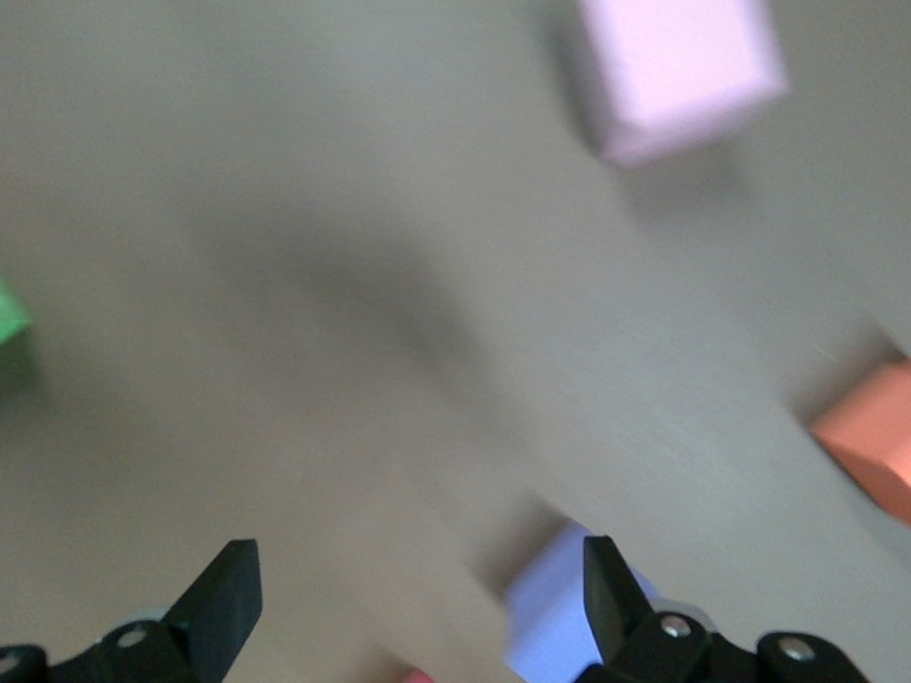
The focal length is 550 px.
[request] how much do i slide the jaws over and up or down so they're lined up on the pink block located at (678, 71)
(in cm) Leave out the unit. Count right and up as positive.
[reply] [+10.3, +16.4]
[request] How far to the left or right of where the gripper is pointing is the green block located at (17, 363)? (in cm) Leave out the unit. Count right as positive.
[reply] -24.8
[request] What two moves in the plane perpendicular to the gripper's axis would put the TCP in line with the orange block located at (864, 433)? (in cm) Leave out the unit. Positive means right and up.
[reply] [+20.8, +0.5]
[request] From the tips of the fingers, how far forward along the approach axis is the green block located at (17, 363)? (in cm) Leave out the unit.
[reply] 16.4
